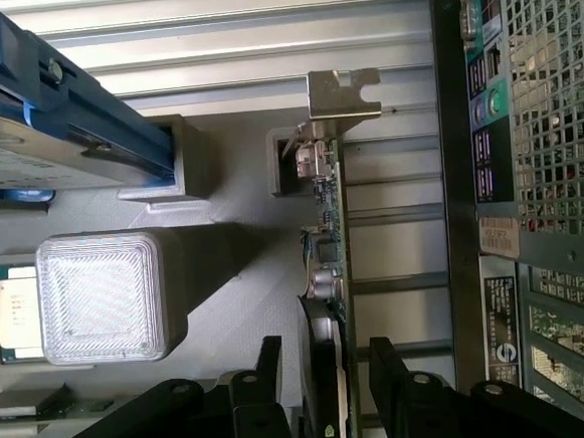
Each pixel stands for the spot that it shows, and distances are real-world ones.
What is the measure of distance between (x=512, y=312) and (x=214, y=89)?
0.205 meters

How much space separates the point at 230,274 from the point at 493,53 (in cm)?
16.5

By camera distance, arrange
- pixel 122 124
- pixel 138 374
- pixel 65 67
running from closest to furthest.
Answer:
pixel 65 67, pixel 122 124, pixel 138 374

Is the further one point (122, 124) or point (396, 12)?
point (396, 12)

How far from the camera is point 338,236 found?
14.8 centimetres

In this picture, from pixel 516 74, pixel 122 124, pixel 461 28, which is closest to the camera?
pixel 122 124

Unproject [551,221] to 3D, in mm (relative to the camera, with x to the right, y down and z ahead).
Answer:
(97, 1, 146)

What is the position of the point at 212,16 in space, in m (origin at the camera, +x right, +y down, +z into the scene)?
(-0.046, -0.117, 0.230)

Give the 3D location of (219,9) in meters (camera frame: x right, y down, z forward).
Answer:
(-0.042, -0.121, 0.230)

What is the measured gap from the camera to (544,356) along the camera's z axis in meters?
0.200

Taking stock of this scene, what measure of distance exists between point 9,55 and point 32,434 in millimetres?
201

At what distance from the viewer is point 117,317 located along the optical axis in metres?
0.082

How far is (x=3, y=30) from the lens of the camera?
80 mm

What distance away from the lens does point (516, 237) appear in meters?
0.170

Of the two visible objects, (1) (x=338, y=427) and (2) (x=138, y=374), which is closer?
(1) (x=338, y=427)

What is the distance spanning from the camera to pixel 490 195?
0.628 ft

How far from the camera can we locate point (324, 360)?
14.6 cm

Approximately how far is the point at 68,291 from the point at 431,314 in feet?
0.633

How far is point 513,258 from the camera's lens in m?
0.172

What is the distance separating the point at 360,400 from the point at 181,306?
0.172 meters

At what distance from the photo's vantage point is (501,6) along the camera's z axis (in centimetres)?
16.9

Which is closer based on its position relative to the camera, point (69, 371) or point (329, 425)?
point (329, 425)

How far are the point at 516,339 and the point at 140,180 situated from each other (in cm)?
21.0
